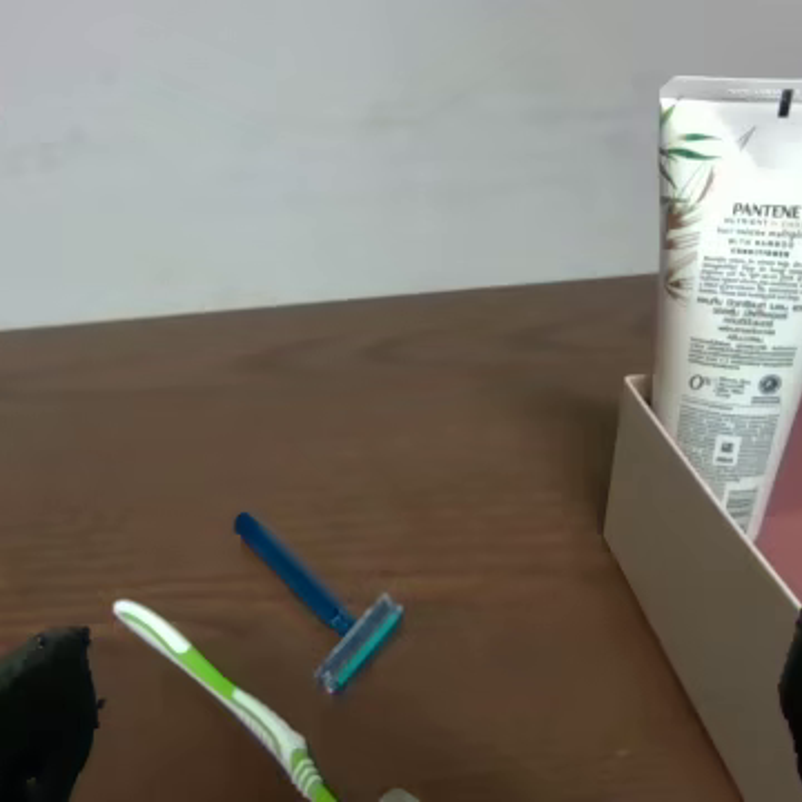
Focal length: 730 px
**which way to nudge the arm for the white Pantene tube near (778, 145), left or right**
right

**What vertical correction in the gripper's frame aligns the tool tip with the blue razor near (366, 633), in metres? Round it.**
down 0.15 m

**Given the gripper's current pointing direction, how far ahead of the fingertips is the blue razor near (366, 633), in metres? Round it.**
roughly 0.16 m

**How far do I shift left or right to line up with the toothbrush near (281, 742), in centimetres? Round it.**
left 5 cm

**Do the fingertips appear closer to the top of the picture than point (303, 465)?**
nope

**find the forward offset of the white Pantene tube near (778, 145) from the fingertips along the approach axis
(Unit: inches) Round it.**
roughly 7 in

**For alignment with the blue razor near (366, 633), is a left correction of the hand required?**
yep

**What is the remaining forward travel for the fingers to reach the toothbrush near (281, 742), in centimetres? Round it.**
roughly 11 cm

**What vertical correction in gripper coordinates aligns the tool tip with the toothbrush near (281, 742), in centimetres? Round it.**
down 15 cm

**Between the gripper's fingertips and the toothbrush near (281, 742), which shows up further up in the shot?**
the gripper's fingertips

